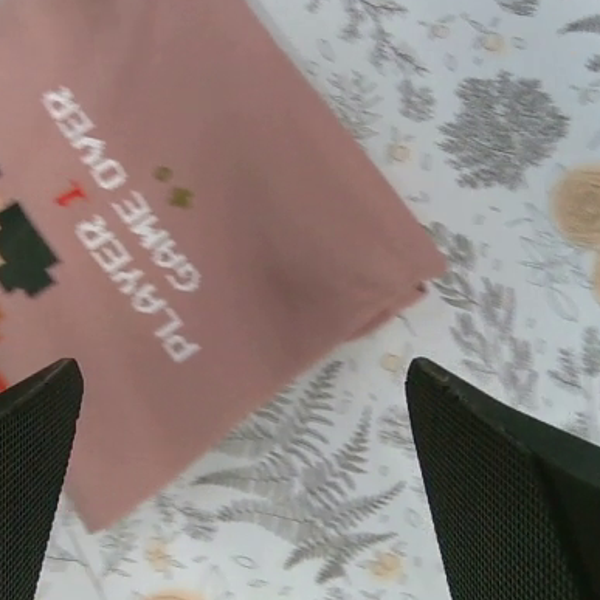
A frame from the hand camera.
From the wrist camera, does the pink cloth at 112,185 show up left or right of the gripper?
Looks like left.

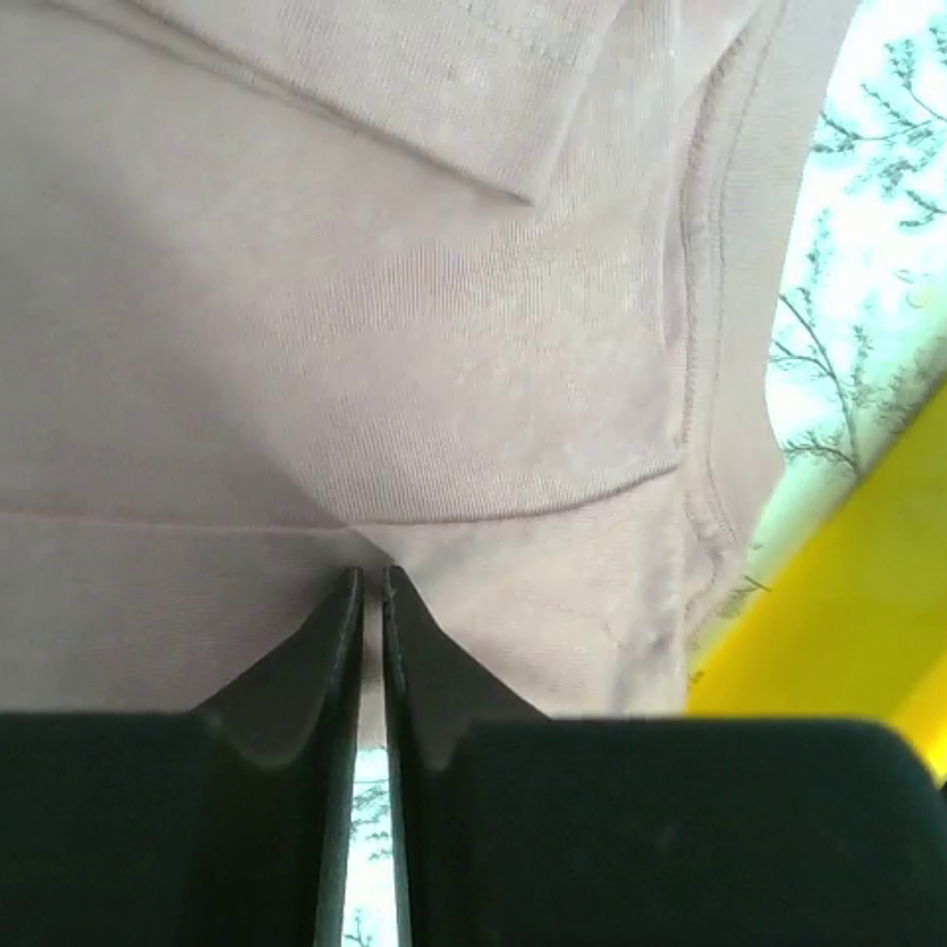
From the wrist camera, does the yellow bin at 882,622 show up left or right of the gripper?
Looks like right.

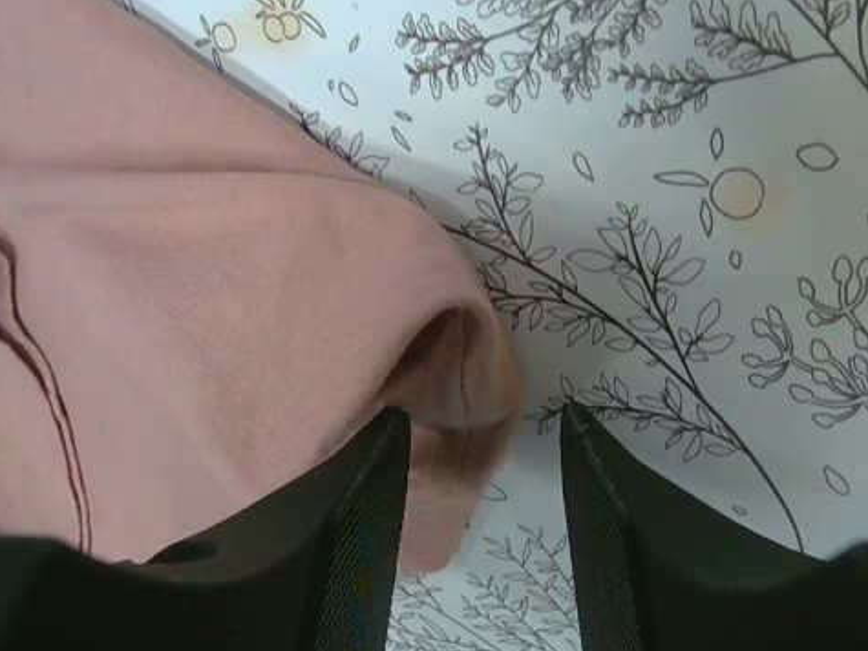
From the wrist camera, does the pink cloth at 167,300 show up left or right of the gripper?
Looks like left.

